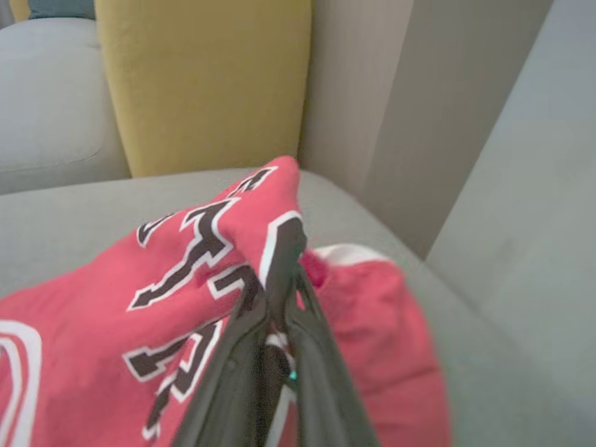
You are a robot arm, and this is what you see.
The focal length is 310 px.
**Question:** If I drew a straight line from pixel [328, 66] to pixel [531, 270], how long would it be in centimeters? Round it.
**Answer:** 44

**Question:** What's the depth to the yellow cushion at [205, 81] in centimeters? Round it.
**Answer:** 44

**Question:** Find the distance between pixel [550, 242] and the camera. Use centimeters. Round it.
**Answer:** 46

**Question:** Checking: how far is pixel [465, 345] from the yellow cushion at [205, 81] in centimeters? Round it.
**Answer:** 45

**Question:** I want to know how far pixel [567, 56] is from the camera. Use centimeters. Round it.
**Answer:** 42

